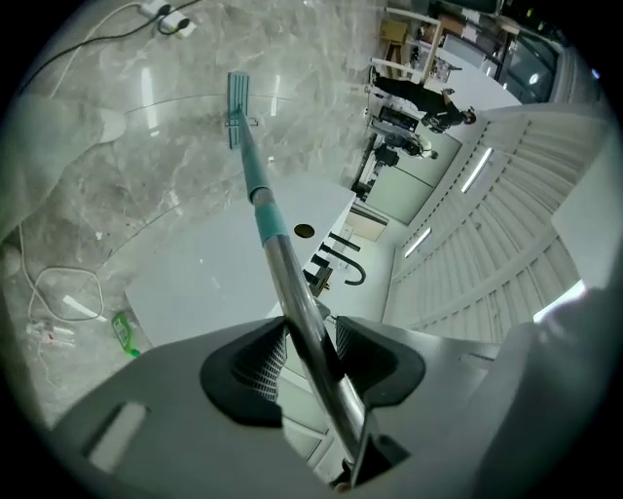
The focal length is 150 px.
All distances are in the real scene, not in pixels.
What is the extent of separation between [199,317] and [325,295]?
3.791 metres

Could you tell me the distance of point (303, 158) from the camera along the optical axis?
1188 mm

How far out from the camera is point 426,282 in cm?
297.5

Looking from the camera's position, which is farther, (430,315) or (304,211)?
(430,315)

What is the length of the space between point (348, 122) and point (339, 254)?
1.939 metres

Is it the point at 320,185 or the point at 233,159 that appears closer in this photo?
the point at 233,159

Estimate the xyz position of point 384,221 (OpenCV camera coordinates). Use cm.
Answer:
(267.9, -100.5, 510.3)

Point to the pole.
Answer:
(291, 287)

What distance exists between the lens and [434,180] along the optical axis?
145.25 inches

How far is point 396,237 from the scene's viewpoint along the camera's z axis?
5.338 metres

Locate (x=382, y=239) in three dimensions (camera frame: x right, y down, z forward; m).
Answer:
(2.851, -0.384, 5.640)

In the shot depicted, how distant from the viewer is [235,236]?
2.104ft

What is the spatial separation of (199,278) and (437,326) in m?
3.326

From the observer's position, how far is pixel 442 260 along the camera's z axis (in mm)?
2760

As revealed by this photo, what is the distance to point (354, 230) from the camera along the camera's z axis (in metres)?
5.574

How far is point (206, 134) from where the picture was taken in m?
0.428

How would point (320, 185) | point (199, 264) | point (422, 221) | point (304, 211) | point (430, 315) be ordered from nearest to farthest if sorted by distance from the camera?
1. point (199, 264)
2. point (304, 211)
3. point (320, 185)
4. point (430, 315)
5. point (422, 221)

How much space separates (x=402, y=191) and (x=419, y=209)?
2.973 ft
